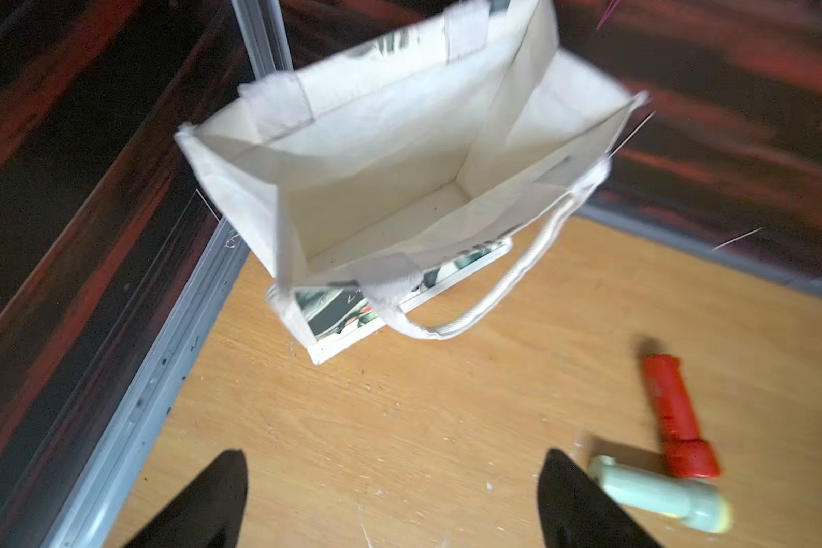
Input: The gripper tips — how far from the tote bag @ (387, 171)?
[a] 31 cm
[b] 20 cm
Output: [a]
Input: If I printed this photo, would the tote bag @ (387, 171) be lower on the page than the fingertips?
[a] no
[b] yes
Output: [a]
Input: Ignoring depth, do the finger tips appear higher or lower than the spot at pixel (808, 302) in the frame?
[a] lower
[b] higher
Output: [a]
